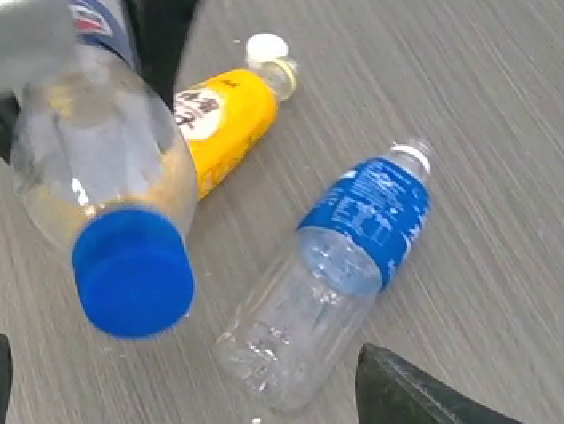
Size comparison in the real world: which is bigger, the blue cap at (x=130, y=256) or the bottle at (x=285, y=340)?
the bottle
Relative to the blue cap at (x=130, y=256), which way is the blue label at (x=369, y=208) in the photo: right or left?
right
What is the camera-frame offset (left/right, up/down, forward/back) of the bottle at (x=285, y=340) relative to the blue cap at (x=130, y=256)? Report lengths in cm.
right: 6.6 centimeters; down: 3.9 centimeters; forward: 21.0 centimeters
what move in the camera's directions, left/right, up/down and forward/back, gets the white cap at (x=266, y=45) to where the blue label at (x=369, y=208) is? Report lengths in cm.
right: 5.2 centimeters; down: 13.7 centimeters; back: 10.8 centimeters
